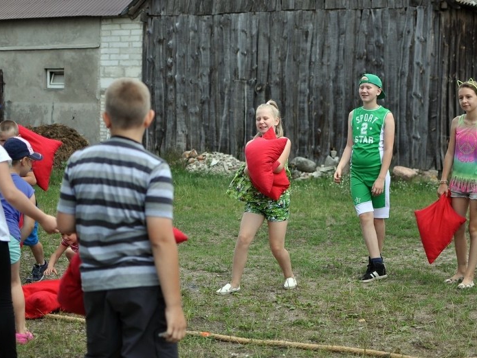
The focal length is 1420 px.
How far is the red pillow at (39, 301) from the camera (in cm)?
1036.2
